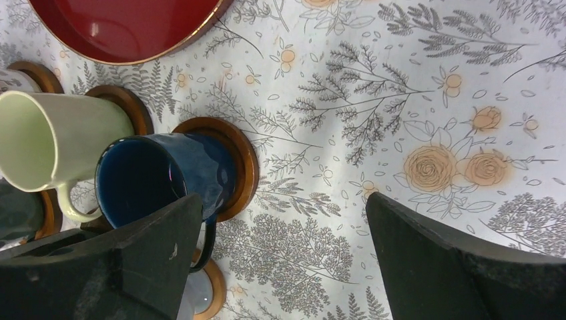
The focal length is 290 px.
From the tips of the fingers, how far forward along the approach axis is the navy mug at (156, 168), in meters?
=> around 0.096 m
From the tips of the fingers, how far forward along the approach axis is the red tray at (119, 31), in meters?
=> around 0.228 m
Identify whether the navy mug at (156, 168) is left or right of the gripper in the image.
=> left
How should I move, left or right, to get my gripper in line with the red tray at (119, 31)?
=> left
